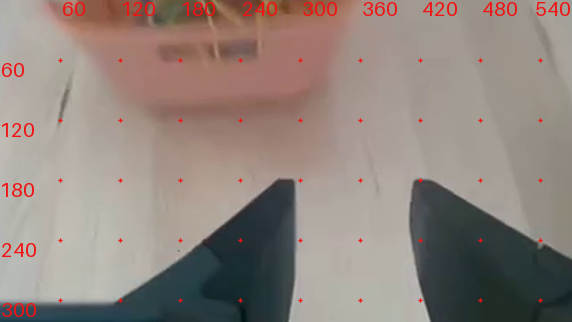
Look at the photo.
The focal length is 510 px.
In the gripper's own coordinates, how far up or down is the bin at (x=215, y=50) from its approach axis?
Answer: up by 1.2 centimetres
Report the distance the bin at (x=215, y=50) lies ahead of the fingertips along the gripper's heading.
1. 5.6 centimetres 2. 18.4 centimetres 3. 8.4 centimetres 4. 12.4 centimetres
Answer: 4. 12.4 centimetres
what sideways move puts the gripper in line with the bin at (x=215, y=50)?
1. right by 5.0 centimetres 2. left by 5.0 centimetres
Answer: 2. left by 5.0 centimetres
